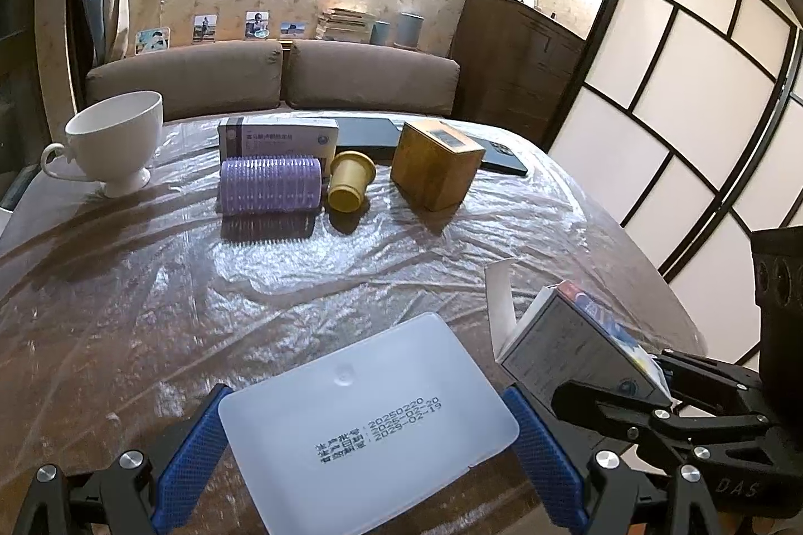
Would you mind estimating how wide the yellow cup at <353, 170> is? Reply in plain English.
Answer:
Somewhere near 0.028 m.
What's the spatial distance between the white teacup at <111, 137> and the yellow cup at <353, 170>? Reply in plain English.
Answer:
My estimate is 0.179 m.
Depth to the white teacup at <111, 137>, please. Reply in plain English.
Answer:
0.162 m.
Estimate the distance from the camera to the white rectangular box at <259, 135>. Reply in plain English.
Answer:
Around 0.230 m.
